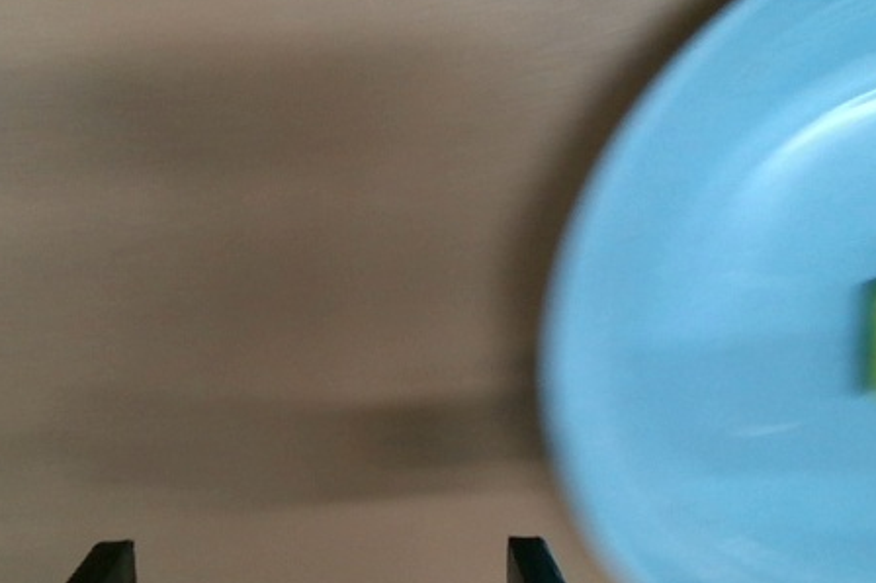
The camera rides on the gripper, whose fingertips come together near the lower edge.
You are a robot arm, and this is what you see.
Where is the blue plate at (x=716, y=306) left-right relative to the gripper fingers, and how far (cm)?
Seen from the wrist camera, the blue plate at (x=716, y=306) is offset from the fingertips by 10 centimeters right.
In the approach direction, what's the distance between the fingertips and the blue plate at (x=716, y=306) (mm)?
Counting only the direction the gripper points, the blue plate at (x=716, y=306) is ahead of the jaw tips by 26 millimeters.
